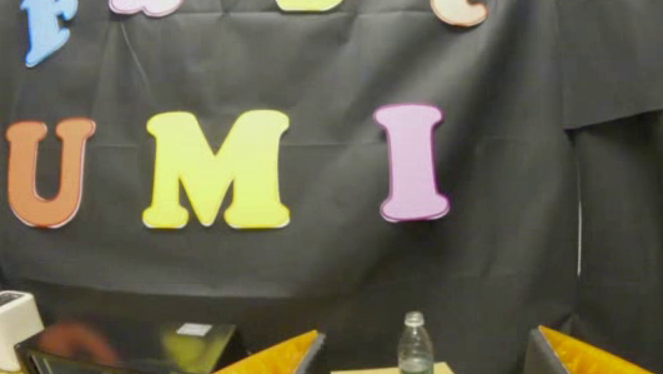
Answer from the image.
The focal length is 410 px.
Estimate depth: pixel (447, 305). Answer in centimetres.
It's 92.9 centimetres away.
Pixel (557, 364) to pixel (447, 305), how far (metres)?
About 0.896 metres.
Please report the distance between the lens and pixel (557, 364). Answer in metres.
Roughly 0.102 metres from the viewpoint.
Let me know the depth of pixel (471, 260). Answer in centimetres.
94.0 centimetres.
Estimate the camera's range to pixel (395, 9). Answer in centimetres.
100.2 centimetres from the camera.
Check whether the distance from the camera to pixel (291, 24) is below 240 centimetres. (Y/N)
Y
